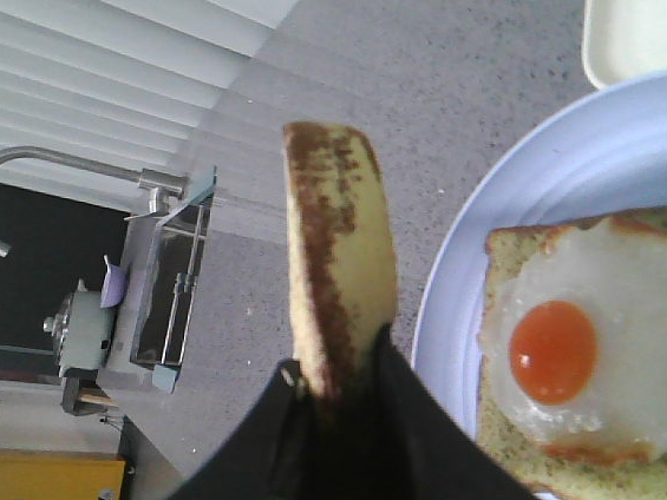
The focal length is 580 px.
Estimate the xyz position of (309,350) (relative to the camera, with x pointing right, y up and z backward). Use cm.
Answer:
(-0.4, -1.7, -10.1)

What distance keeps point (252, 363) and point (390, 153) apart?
0.282m

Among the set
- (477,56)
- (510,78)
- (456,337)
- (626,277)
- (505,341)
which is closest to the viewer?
(626,277)

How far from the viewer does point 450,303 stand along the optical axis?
301mm

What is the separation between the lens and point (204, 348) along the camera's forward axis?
2.550 ft

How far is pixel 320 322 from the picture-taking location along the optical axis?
99mm

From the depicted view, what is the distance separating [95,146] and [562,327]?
1.411 metres

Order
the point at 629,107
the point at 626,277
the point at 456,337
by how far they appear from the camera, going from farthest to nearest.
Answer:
the point at 456,337 → the point at 629,107 → the point at 626,277

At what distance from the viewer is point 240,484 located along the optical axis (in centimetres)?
7.2

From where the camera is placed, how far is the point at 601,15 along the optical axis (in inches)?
10.50

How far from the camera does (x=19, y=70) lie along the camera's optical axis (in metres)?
1.081

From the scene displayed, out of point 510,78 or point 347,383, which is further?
point 510,78

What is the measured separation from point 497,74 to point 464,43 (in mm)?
52

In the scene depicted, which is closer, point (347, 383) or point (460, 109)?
point (347, 383)

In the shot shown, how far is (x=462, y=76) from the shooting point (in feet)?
1.218

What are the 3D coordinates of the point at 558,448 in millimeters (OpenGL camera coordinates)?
(80, -71, -211)

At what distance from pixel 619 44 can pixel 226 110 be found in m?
0.812

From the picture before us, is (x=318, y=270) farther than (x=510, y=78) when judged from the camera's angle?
No

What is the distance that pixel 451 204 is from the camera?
34.9 cm

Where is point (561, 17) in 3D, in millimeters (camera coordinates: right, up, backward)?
(118, 121, -303)

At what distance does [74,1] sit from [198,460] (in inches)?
25.83

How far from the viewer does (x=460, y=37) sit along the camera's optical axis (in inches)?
15.08

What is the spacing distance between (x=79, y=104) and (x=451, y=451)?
1.283m
